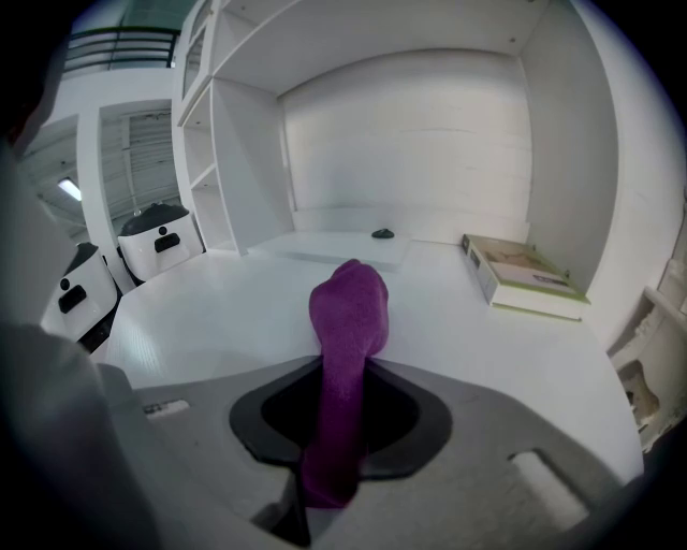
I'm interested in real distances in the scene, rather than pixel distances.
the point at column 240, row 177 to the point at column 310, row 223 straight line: 24.8 cm
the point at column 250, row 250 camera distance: 40.0 cm
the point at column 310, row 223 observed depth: 51.3 cm
